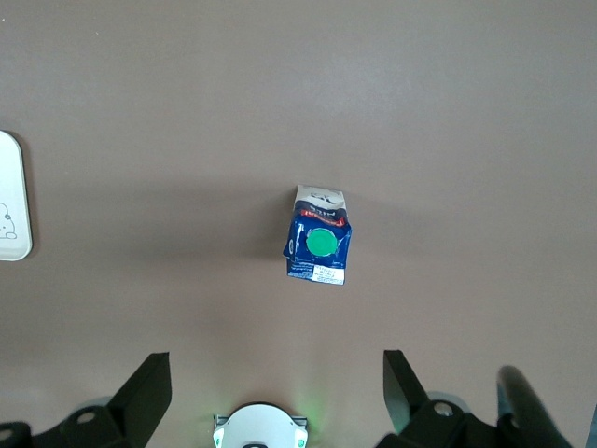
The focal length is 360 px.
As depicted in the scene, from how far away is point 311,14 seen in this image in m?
0.529

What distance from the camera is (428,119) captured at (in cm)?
56.9

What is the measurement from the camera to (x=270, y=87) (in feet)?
1.825

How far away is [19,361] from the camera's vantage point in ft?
2.241

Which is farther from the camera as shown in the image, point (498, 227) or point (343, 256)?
point (498, 227)

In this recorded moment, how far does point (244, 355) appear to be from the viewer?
2.234ft

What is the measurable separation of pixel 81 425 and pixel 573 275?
0.771 m

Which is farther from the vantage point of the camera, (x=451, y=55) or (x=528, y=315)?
(x=528, y=315)

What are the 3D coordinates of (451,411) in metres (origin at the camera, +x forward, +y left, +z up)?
(0.102, -0.043, -0.053)

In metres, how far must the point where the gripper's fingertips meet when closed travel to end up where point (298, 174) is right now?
0.452

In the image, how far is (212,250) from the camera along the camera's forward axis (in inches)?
24.65

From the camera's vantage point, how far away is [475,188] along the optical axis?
59.8cm

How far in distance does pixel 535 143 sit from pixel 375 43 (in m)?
0.306

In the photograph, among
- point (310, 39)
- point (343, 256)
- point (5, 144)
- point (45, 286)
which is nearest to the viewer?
point (343, 256)

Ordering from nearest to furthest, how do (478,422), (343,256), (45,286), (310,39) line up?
1. (478,422)
2. (343,256)
3. (310,39)
4. (45,286)

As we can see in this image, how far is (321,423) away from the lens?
72.4 centimetres

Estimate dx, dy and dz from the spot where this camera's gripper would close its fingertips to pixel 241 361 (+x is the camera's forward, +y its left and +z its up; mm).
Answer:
(521, 103, -199)

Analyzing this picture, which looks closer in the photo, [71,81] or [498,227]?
[71,81]

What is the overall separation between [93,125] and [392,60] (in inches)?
18.82

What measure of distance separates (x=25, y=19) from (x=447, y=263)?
76.8cm

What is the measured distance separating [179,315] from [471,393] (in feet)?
1.919

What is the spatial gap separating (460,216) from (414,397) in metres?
0.553

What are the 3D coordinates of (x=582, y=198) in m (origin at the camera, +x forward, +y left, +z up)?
(0.603, -0.476, 0.046)

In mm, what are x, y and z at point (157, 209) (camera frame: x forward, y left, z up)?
(606, 242, 27)

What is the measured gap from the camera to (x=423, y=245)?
625 millimetres

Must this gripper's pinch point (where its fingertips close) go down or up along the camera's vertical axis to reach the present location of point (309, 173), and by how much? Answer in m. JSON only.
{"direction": "up", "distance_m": 0.145}

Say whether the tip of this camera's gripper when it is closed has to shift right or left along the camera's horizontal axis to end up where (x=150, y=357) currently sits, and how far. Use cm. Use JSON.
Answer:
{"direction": "left", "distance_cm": 4.9}
